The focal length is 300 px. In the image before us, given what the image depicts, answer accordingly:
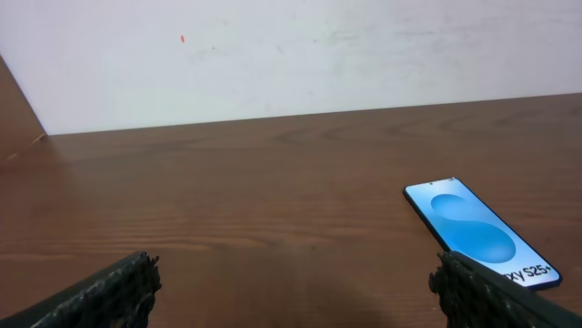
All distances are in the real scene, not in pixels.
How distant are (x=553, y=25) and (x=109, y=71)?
83.3 centimetres

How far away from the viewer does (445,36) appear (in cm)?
54.1

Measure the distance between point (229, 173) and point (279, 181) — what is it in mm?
83

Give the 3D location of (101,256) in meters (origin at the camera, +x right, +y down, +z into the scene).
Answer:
(-0.212, 0.102, 0.324)

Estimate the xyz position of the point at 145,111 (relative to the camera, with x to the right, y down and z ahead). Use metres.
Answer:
(-0.304, -0.108, 0.606)

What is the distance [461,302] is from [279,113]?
1.819 feet

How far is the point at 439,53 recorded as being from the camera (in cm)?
55.6

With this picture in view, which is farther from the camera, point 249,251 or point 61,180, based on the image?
point 61,180

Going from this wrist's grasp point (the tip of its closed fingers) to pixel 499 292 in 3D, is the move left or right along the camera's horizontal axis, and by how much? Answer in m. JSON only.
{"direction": "right", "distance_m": 0.050}

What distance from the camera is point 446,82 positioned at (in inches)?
23.03

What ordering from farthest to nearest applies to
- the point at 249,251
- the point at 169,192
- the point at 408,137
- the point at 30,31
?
the point at 30,31, the point at 408,137, the point at 169,192, the point at 249,251

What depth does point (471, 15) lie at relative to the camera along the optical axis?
0.523 meters

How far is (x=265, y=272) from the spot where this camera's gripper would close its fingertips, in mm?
210

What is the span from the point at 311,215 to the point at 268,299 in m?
0.116

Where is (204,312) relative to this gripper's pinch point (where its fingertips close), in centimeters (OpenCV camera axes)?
(-7.8, 9.7, 16.4)

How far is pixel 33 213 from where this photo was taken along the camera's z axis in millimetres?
400

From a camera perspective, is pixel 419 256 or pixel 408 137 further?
pixel 408 137

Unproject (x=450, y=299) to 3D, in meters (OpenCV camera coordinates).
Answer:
(0.047, 0.040, 0.087)

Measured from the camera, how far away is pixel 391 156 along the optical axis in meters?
0.450

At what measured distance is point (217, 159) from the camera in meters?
0.485

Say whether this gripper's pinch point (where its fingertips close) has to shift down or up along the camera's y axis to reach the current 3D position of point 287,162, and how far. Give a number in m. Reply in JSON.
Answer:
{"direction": "up", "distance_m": 0.036}

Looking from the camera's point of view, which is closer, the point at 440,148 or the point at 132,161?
the point at 440,148

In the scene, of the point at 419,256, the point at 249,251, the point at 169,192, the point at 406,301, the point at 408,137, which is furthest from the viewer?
the point at 408,137

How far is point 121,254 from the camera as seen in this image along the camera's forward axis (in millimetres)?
324

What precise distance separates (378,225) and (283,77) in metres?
0.358

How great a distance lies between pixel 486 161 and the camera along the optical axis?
419 mm

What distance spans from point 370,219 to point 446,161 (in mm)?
172
